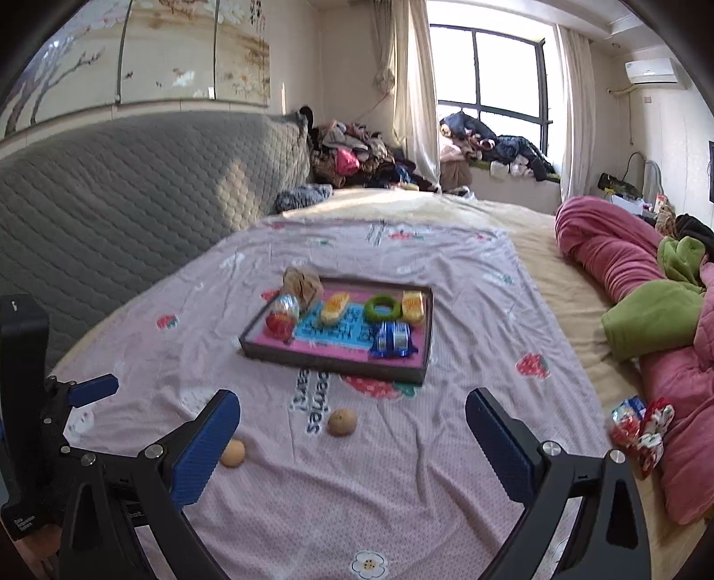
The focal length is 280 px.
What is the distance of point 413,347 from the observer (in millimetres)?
408

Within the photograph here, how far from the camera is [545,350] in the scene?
0.393 meters

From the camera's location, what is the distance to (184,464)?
0.062m

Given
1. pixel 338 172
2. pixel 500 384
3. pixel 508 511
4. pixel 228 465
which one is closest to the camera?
pixel 508 511

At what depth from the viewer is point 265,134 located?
1211 millimetres

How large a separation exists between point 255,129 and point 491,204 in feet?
4.526

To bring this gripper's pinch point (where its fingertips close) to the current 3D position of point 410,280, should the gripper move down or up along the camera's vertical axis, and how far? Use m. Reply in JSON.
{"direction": "up", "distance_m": 0.107}

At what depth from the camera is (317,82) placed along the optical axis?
1989 millimetres

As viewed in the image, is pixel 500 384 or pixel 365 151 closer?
pixel 500 384

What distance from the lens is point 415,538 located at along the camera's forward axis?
19.1cm

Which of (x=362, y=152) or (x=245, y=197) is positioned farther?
(x=362, y=152)

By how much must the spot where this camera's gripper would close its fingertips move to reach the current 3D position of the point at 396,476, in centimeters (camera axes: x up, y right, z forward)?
(-13.8, 4.3, 12.2)

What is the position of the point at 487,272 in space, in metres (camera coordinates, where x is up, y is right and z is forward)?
(0.098, 0.334, 0.624)

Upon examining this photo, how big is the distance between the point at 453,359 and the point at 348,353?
0.544 feet

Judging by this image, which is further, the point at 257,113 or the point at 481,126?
the point at 481,126

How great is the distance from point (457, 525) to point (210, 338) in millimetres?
487

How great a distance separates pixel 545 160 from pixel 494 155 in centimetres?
63.8

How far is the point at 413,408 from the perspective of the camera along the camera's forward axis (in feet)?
1.102

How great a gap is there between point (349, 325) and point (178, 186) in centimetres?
80.6

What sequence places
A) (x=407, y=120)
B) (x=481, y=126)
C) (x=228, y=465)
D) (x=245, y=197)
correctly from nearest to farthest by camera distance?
(x=228, y=465) < (x=245, y=197) < (x=407, y=120) < (x=481, y=126)

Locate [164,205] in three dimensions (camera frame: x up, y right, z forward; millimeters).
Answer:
(352, -629, 697)

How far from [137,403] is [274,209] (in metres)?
1.209

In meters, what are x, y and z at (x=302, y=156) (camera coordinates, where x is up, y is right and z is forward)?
(1.006, -0.337, 1.545)

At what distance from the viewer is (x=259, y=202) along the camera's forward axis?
119.9 centimetres

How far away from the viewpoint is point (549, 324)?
0.451 metres

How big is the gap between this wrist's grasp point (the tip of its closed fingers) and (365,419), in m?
0.218

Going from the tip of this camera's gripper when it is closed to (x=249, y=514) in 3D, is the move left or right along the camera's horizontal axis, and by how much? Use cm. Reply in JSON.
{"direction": "left", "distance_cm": 10.8}
